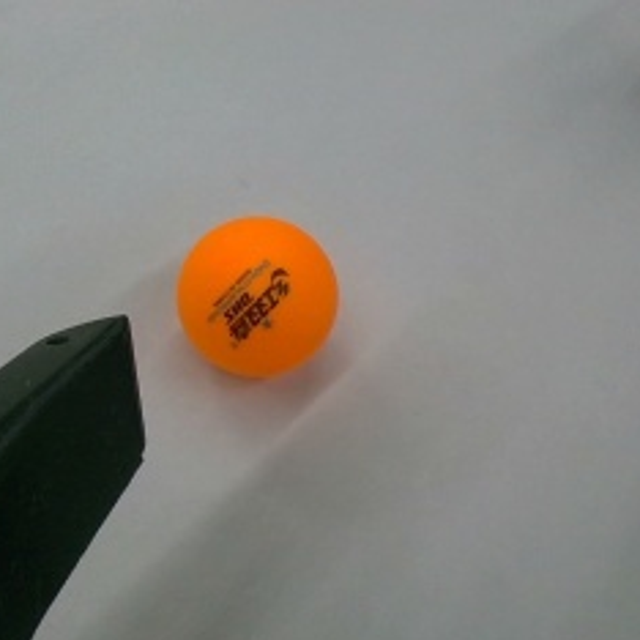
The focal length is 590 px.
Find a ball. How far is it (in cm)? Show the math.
Location: (258, 280)
Edge pixels: (176, 296), (337, 296)
Size in the image = 337 - 176 = 161 px
Physical size ~ 3.8 cm
Depth = focal length * physical size / size in the image = 590 * 3.8 / 161 = 13.9 cm
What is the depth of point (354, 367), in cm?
16.8
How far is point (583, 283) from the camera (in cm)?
20.6
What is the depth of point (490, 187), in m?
0.222
